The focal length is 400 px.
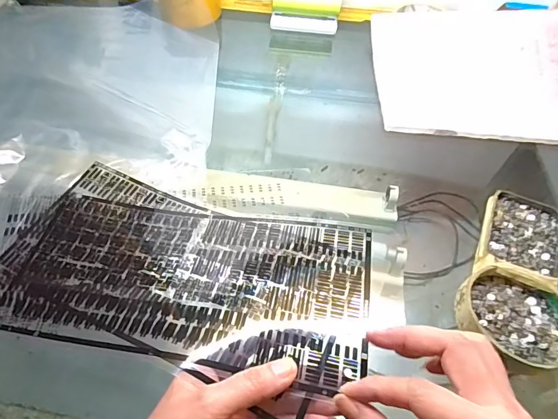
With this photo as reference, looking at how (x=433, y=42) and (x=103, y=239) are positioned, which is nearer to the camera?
(x=103, y=239)

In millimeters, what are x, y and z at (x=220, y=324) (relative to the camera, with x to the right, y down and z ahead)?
(-43, 82, 284)

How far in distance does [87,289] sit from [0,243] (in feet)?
0.349

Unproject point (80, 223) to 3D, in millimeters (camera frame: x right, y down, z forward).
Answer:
(-190, 13, 365)

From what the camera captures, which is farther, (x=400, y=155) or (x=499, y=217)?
(x=400, y=155)

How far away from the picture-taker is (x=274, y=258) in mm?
326

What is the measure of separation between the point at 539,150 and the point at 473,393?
2.274ft

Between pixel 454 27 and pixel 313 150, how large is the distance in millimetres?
334

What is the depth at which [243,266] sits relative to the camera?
1.056ft

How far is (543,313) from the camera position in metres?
0.352

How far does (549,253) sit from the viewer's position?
0.388 m

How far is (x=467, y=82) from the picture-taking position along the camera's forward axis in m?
0.561

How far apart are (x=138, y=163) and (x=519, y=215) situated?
386 millimetres

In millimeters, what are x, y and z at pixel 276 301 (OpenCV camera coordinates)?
(-3, 68, 296)

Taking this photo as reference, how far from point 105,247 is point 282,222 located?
0.162 meters

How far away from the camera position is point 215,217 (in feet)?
1.198

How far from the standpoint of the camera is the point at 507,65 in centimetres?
57.0

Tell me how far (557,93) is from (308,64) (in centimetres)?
38.0

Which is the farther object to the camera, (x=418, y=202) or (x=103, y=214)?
(x=418, y=202)

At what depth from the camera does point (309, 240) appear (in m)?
0.339

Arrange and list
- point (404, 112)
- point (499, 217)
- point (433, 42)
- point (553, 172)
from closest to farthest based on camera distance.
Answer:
point (499, 217) < point (404, 112) < point (433, 42) < point (553, 172)

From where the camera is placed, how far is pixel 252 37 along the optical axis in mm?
756

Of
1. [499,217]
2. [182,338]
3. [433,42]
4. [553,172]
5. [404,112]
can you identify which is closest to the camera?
[182,338]
